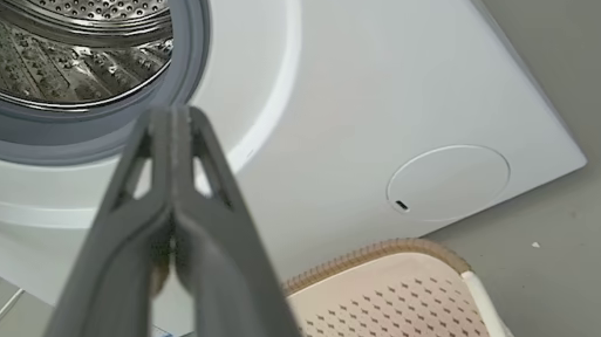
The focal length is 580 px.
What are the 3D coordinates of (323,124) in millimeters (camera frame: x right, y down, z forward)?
(19, -41, 548)

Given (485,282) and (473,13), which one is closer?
(473,13)

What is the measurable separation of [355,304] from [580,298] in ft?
0.64

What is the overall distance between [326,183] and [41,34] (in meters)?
0.54

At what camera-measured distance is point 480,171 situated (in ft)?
2.02

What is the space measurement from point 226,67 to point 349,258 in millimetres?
204

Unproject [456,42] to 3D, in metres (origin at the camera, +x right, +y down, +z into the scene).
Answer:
(0.123, -0.103, 0.498)

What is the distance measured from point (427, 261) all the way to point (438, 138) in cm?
11.4

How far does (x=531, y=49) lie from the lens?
0.77m

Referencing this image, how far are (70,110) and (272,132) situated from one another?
24.1 cm

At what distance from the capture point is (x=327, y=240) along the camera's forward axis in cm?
67.9

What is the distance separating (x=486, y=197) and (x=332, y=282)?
0.18 m

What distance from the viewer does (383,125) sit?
0.56 m

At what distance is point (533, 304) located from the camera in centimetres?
61.9

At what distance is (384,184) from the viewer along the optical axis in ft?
2.03

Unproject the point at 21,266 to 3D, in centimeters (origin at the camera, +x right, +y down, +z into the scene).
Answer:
(-34.0, 12.5, 68.0)

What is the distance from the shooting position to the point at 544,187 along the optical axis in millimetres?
673

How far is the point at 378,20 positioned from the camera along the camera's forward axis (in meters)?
0.47

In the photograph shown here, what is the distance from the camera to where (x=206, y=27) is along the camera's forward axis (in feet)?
1.59
